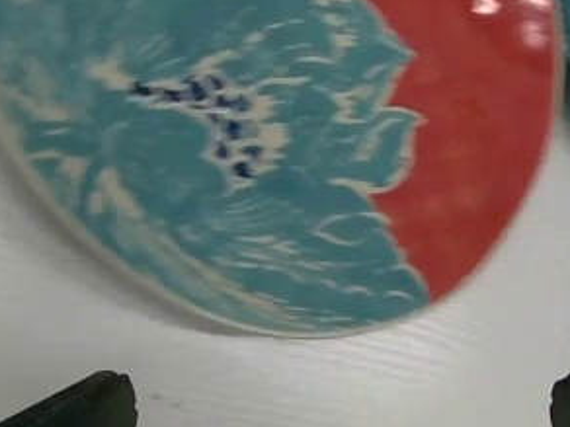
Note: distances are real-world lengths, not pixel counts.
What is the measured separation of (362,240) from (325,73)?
0.196 ft

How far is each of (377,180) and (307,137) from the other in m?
0.031

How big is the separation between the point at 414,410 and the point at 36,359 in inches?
5.44

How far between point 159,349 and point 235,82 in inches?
3.55

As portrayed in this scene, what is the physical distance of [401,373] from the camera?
0.934 ft

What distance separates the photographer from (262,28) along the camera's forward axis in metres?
0.265

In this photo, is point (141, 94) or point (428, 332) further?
point (428, 332)

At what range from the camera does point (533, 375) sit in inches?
12.29

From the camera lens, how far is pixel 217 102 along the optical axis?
255 mm

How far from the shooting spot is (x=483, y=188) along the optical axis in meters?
0.287

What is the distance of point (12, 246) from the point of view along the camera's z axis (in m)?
0.233

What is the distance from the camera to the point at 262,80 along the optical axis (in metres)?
0.263

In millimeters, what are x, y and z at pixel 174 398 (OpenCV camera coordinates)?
(-36, 60, 248)

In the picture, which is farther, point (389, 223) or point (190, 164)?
point (389, 223)

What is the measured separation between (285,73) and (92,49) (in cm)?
6.4

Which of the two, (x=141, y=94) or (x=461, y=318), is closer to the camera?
(x=141, y=94)

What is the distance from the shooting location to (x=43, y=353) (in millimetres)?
233

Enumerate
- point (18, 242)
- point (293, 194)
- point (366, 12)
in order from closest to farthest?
point (18, 242) → point (293, 194) → point (366, 12)

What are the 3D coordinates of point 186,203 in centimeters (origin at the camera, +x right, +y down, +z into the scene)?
(-3.0, -0.2, 24.4)

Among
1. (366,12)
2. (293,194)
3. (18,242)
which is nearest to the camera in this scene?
(18,242)

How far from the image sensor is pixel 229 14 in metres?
0.260

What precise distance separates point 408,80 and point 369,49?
0.019m

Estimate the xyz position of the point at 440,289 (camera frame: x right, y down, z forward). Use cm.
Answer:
(5.6, 2.7, 26.9)
